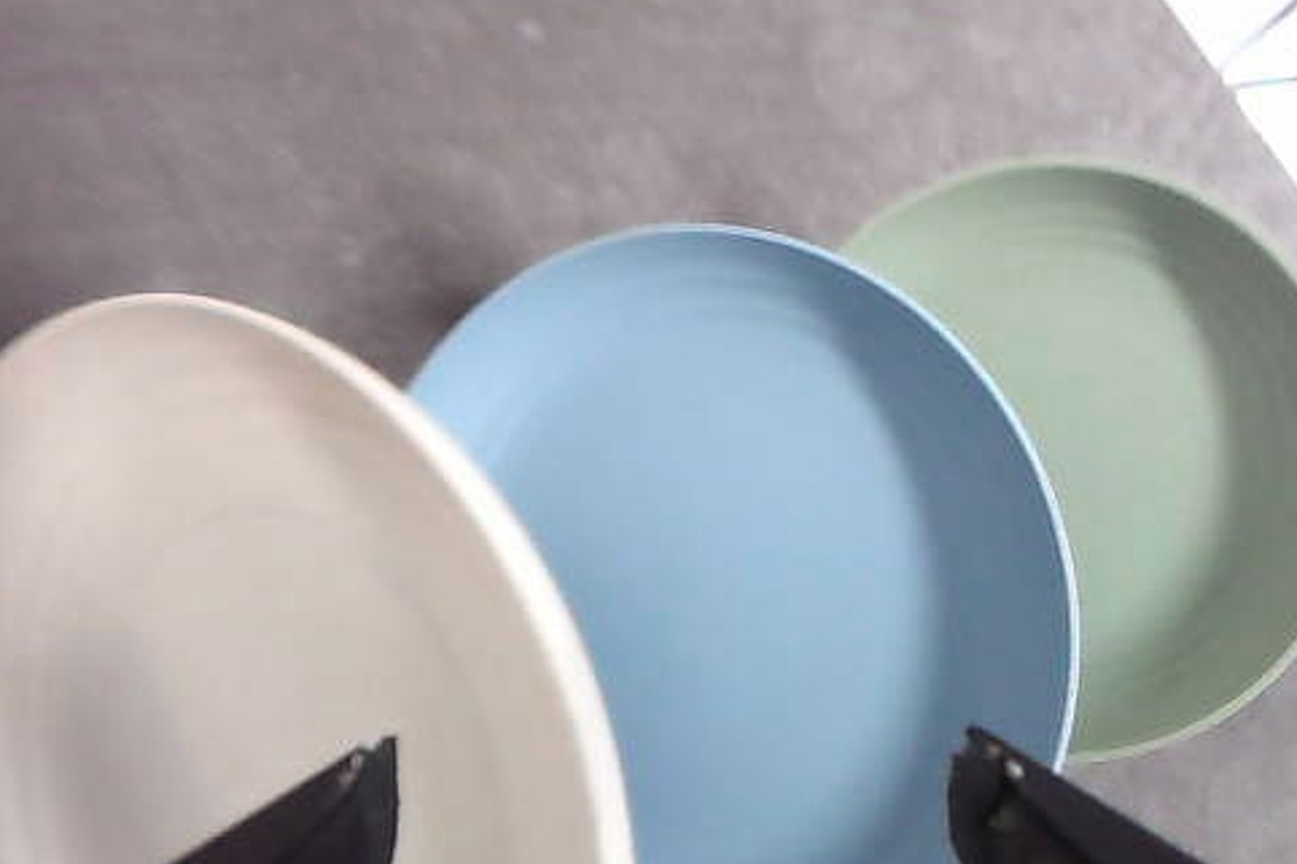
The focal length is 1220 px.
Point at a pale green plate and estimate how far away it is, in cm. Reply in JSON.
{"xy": [1144, 421], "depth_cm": 41.0}
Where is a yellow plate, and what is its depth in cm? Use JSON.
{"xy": [203, 687], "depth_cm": 26.5}
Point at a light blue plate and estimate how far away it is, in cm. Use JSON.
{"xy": [792, 606], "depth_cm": 32.4}
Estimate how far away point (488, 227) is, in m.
0.490
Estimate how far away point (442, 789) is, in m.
0.231
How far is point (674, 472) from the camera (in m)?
0.338
